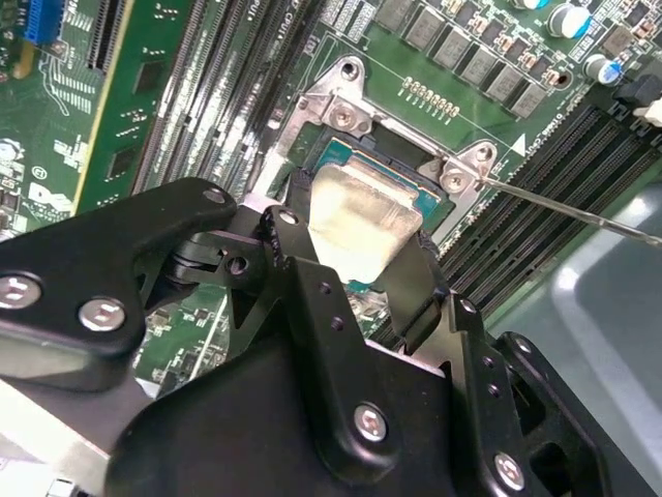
Ranking the spot at (531, 117) and the spot at (68, 425) by depth, the farther comes out as the spot at (531, 117).
The estimated distance from the chip at (357, 213) to the spot at (659, 406) is 11.1 centimeters.
The spot at (531, 117) and the spot at (349, 22) sit about 6.9 centimeters from each other.
The nearer to the camera, of the chip at (357, 213) and the spot at (132, 303), is the spot at (132, 303).
Depth comparison of the spot at (29, 83) and the spot at (180, 245): the farther is the spot at (29, 83).
